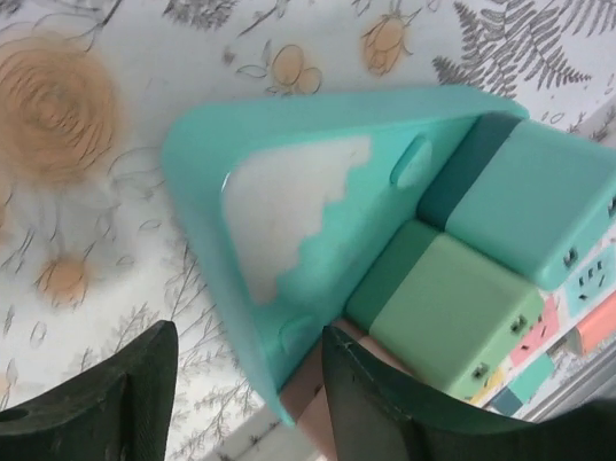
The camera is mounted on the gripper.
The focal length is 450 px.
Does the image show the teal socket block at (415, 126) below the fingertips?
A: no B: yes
A: no
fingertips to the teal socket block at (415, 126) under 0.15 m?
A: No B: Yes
B: Yes
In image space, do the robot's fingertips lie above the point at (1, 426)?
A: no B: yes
B: yes
